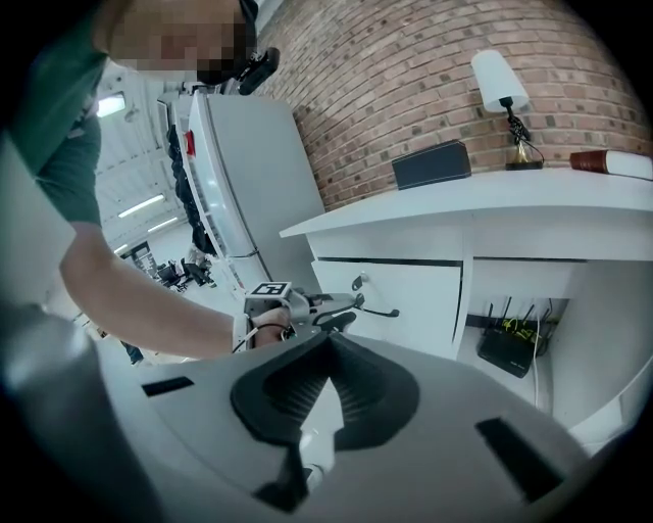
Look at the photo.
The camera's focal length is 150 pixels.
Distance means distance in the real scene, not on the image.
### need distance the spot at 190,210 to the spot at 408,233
63.5 in.

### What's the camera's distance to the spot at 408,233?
7.8 in.

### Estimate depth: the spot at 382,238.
9.1 in.

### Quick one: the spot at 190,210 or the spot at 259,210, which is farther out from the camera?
The spot at 190,210.

